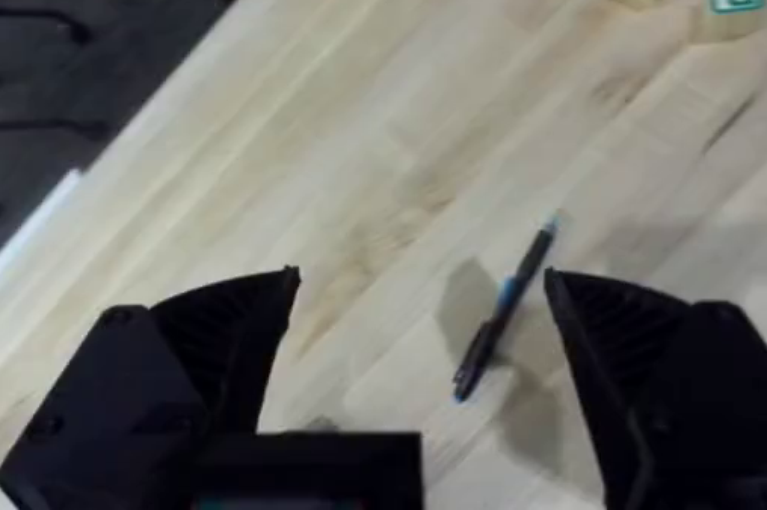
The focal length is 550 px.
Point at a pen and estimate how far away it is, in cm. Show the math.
Location: (503, 314)
Opposite edges: (456, 399), (551, 215)
Apparent size = √((551 − 456)² + (399 − 215)²) = 207 px
Physical size ≈ 14.3 cm
Distance = focal length × physical size ÷ apparent size = 550 × 14.3 ÷ 207 = 38.0 cm
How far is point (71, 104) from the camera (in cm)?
195.9
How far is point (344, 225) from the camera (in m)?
0.44
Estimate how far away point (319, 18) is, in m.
0.50
